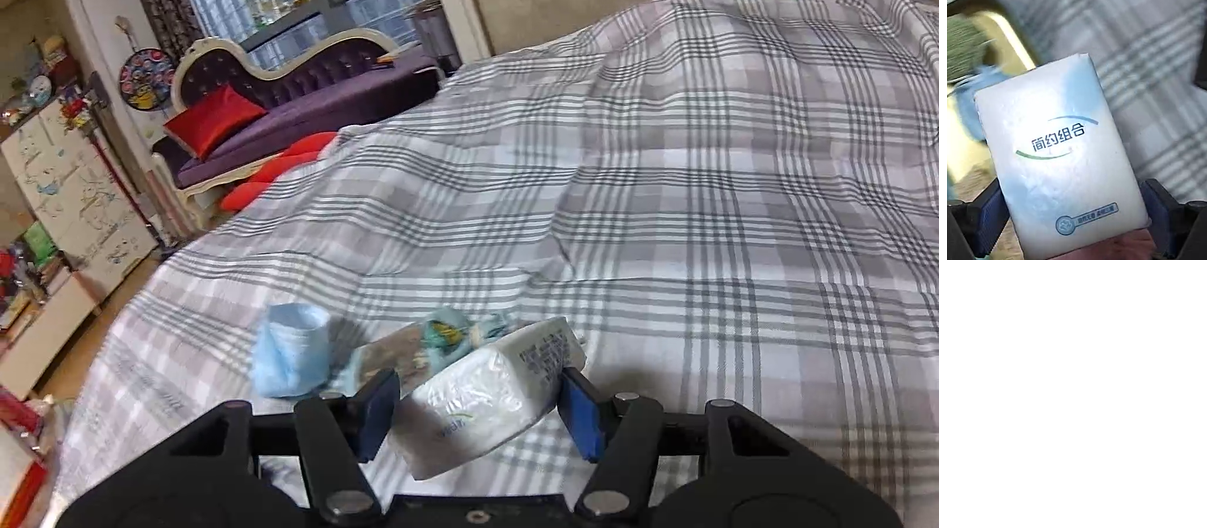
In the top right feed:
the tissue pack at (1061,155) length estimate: 6.4 centimetres
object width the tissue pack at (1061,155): 4.4 centimetres
